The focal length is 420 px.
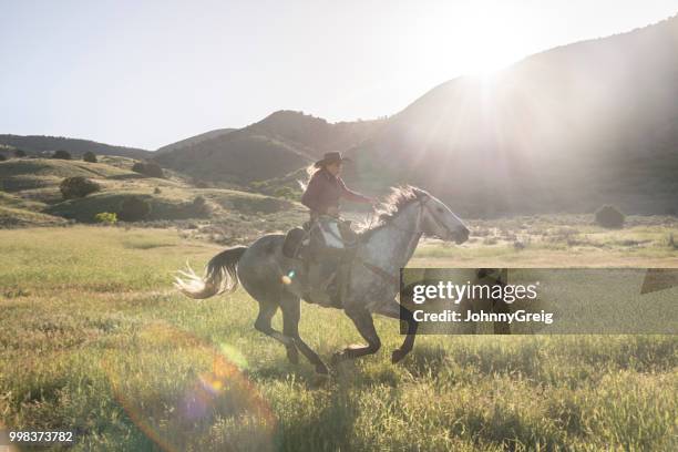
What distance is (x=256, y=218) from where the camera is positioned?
61500mm

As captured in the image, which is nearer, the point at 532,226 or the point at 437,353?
the point at 437,353

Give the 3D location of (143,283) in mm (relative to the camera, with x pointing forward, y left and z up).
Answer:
(16281, 7507, -2191)

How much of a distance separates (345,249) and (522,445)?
11.4ft

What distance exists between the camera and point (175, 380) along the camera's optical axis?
5.48 meters

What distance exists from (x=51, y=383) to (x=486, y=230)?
1719 inches

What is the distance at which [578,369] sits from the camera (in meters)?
6.11

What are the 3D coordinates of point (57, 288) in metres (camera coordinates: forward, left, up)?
(14.07, 9.36, -2.08)

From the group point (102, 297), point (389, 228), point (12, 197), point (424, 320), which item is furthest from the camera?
point (12, 197)

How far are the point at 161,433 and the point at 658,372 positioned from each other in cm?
683

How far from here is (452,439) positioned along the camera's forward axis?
13.9 feet

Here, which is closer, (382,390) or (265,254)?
(382,390)

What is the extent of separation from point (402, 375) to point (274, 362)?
81.9 inches

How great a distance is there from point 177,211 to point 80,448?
208 ft

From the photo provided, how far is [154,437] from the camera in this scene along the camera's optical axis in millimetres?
4258

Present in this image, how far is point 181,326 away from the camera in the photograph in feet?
29.9

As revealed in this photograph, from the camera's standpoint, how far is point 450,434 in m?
4.37

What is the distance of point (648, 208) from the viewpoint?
7206 centimetres

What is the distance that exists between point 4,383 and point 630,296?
1482 cm

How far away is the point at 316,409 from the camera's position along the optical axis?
185 inches

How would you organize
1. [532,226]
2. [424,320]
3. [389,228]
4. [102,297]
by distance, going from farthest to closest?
[532,226]
[102,297]
[424,320]
[389,228]

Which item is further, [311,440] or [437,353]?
[437,353]

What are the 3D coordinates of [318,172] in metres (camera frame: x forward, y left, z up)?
(6.75, 0.33, 0.86)
